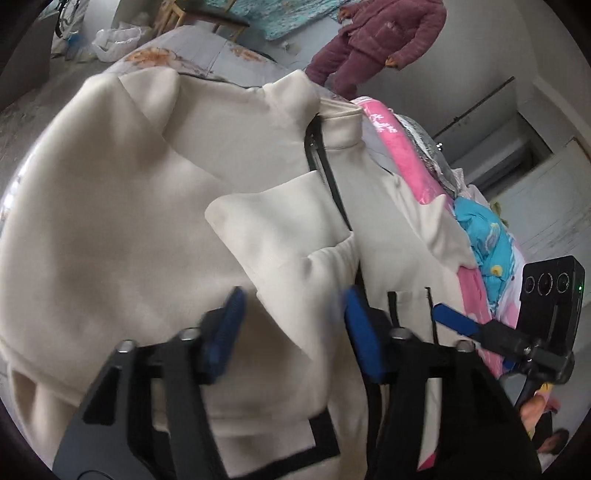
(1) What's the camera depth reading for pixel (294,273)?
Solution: 12.1 cm.
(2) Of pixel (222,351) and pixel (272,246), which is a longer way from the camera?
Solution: Pixel (272,246).
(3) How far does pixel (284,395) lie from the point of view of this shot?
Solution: 11.3 cm.
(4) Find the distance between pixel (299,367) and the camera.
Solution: 12.1 cm.
